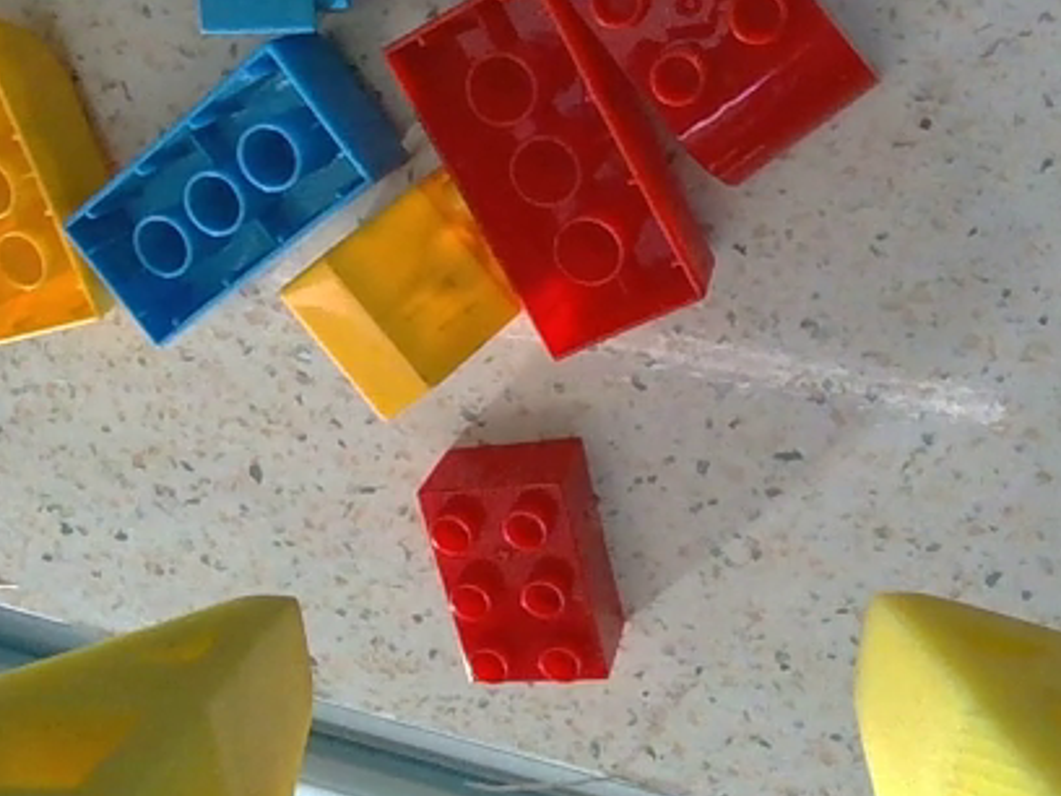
The small red plastic brick measures 4 centimetres across.
At full length, the small red plastic brick measures close to 5 centimetres.
In camera coordinates, the small red plastic brick has a depth of 21 centimetres.
